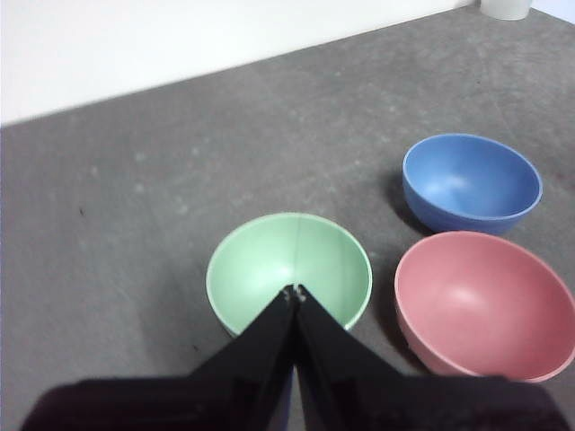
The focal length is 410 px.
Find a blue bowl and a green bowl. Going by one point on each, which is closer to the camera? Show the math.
Blue bowl: pixel (465, 181), depth ≈ 53.1 cm
Green bowl: pixel (274, 251), depth ≈ 43.2 cm
Comparison: 43.2 < 53.1
Closer: green bowl
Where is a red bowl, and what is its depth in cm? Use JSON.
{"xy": [486, 309], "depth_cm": 40.9}
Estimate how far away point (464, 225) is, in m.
0.437
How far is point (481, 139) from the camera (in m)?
0.511
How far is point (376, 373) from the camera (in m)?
0.078
